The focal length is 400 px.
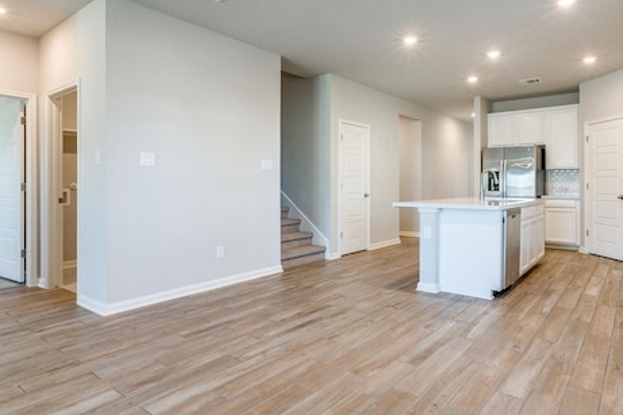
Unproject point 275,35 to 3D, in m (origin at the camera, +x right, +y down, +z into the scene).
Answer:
(-0.38, -1.87, 4.27)

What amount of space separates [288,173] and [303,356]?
13.6 feet

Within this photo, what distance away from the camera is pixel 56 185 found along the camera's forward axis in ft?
15.2

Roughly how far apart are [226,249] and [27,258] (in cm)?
218

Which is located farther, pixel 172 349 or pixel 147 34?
pixel 147 34

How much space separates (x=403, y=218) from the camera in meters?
8.42

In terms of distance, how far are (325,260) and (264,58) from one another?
285 cm

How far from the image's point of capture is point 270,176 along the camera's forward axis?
4.94 metres

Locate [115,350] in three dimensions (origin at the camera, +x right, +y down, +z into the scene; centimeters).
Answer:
(-127, 93, 291)

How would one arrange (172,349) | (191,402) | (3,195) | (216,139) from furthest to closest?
(3,195), (216,139), (172,349), (191,402)

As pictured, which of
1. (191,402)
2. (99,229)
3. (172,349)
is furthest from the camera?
(99,229)

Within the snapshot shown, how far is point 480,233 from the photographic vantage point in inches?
145

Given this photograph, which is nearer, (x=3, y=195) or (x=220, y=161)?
(x=220, y=161)

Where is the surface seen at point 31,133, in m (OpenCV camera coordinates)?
(-3.00, -0.83, 4.68)

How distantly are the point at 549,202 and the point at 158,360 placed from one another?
6.22m

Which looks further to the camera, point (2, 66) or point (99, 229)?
point (2, 66)

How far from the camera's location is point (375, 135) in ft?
21.7

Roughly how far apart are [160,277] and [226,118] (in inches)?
68.8

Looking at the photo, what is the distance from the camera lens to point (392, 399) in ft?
6.82

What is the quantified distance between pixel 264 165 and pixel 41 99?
2.46 metres

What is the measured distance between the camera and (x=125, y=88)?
365 cm

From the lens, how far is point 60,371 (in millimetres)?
2645

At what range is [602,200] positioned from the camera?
5.39 m
